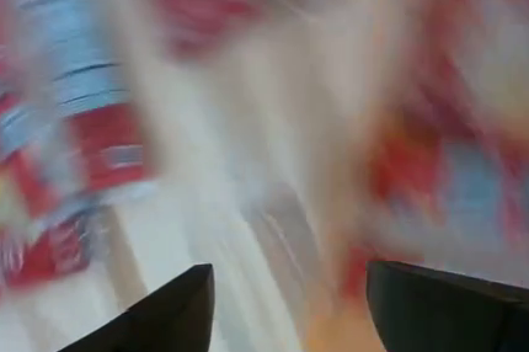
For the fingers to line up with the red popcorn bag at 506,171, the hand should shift 11.8 cm to the right.
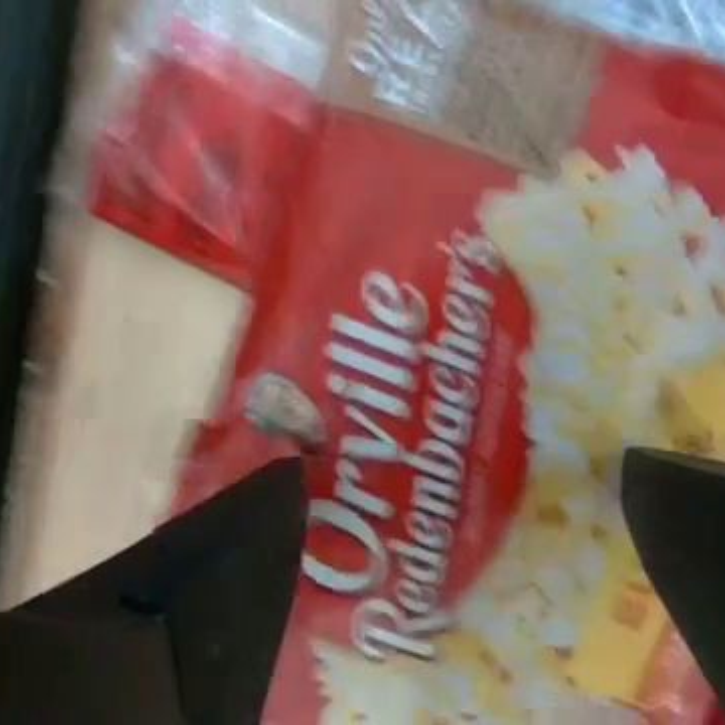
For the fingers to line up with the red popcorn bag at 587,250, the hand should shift 2.0 cm to the right.
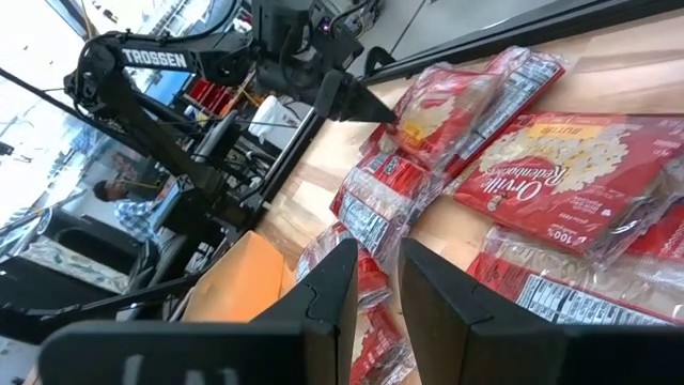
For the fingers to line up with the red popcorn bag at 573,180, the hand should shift 12.7 cm to the right.
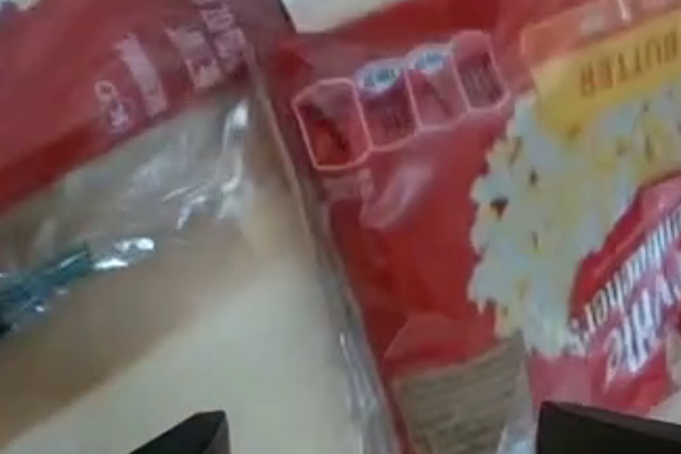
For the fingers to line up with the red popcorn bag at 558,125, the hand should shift 3.6 cm to the right.
